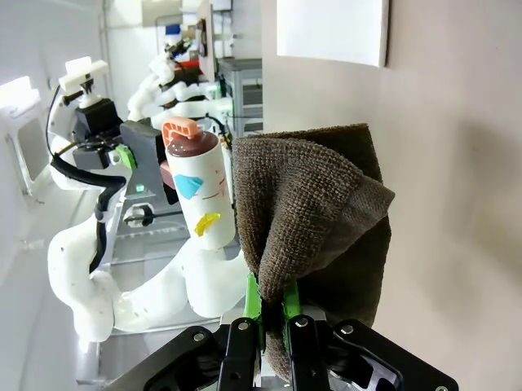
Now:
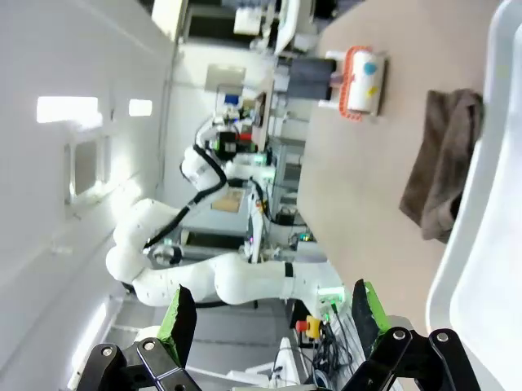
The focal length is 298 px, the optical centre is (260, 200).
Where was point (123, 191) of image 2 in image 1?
hidden
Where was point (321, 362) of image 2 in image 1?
hidden
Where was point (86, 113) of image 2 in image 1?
[19, 95]
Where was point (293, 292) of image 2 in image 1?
hidden
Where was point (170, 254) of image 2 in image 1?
[142, 216]
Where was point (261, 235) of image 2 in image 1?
[231, 171]
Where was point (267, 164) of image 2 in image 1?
[222, 93]
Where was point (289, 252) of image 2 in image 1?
hidden
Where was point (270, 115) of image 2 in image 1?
[214, 41]
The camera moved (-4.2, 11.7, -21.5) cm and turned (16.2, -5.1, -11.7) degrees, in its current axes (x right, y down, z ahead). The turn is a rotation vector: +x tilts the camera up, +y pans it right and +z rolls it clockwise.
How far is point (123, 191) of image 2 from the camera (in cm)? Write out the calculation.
Match in image 1: hidden, so can't triangulate
Depth ≈ 385.3 cm
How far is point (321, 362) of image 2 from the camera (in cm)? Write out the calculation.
Match in image 1: hidden, so can't triangulate
Depth ≈ 86.0 cm
